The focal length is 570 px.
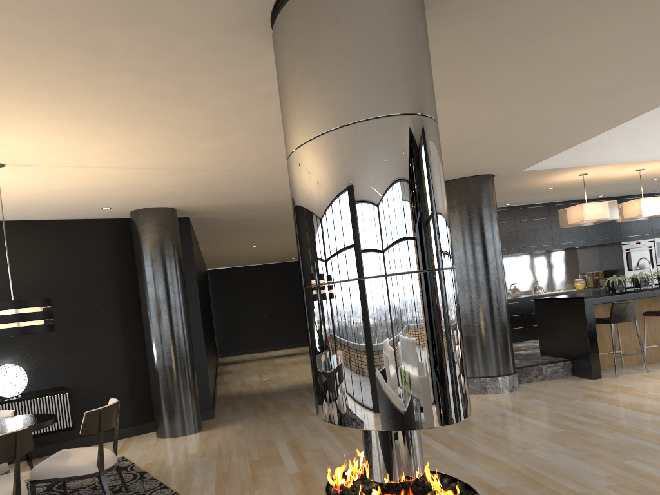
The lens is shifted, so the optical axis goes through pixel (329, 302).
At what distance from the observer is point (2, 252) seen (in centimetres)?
645

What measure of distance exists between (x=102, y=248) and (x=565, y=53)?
5.61 metres

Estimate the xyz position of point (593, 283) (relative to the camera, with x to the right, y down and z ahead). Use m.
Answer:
(5.29, -0.38, 11.41)

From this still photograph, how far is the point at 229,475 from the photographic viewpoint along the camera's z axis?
4922mm

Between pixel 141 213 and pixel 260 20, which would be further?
pixel 141 213

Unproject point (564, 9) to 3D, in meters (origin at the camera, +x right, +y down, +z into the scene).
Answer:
(1.19, -1.48, 2.88)

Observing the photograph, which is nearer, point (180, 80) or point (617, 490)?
point (180, 80)

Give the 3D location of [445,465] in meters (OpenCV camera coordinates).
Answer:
(0.92, 1.30, 4.53)

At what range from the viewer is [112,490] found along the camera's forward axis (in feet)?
15.8

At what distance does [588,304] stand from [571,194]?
3.42 m

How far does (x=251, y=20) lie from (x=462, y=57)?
134 cm

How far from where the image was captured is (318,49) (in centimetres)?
224

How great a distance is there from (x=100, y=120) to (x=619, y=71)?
11.5ft

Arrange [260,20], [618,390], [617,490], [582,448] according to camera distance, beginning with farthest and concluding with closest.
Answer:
1. [618,390]
2. [582,448]
3. [617,490]
4. [260,20]

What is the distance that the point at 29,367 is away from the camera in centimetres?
652

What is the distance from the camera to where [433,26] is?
2894 millimetres

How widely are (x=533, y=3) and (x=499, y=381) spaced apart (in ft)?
16.7

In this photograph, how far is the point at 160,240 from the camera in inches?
265

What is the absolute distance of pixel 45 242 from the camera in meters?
6.69

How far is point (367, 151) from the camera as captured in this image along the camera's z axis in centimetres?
215

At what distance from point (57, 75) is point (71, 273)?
14.1 feet

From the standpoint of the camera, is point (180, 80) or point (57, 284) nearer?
point (180, 80)

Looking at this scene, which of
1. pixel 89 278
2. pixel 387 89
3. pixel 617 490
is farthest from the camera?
pixel 89 278
